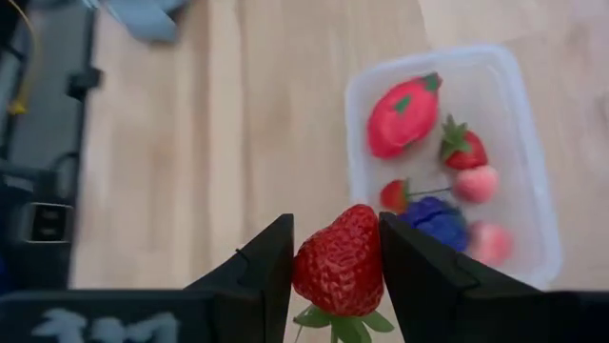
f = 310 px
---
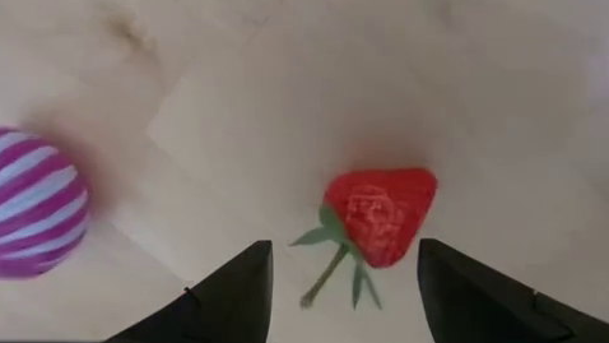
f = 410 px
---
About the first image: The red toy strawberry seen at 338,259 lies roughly 0.9 inches from the fingertips.
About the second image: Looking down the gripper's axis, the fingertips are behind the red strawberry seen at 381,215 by 0.4 inches.
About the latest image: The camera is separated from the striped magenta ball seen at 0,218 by 5.0 inches.
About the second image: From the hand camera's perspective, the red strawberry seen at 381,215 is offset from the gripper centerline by 0.3 inches up.
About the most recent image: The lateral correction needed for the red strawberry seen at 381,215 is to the right.
